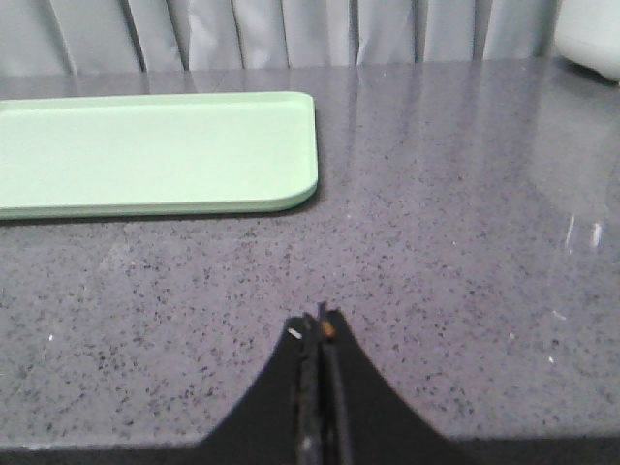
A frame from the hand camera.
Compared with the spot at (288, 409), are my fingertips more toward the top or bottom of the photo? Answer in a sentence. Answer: The fingertips are nearer the top of the photo than the spot at (288, 409).
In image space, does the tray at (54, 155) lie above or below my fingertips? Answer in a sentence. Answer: In the shot, the tray at (54, 155) is above the fingertips.
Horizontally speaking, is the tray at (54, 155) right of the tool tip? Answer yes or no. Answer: No.
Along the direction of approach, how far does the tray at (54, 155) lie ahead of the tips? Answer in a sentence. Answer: Looking down the gripper's axis, the fingertips are behind the tray at (54, 155) by 31.0 cm.
